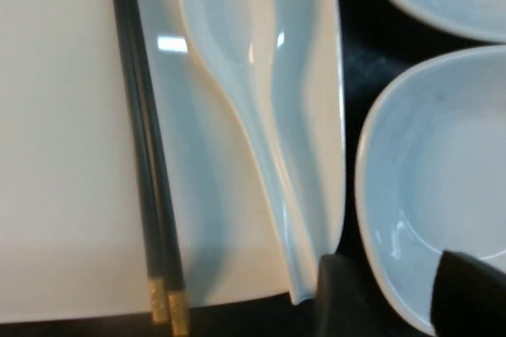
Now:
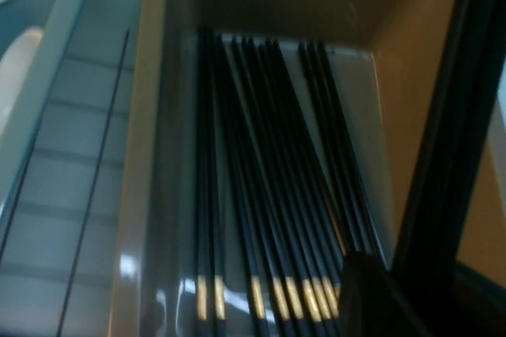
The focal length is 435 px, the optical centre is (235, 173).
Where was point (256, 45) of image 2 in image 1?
out of view
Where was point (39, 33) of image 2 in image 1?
out of view
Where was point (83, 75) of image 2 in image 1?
out of view
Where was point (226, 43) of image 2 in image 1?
out of view
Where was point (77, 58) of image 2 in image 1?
out of view
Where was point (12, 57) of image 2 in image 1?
out of view
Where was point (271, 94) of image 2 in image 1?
out of view
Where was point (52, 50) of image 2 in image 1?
out of view
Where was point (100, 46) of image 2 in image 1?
out of view
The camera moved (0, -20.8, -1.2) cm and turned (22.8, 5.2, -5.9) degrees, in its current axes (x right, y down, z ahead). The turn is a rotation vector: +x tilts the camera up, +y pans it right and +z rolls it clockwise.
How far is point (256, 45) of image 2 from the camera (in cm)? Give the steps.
Match in image 1: out of view, so can't triangulate
Depth by eye ≈ 36.7 cm
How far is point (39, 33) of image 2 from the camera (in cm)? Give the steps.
Match in image 1: out of view, so can't triangulate
Depth by eye ≈ 29.3 cm
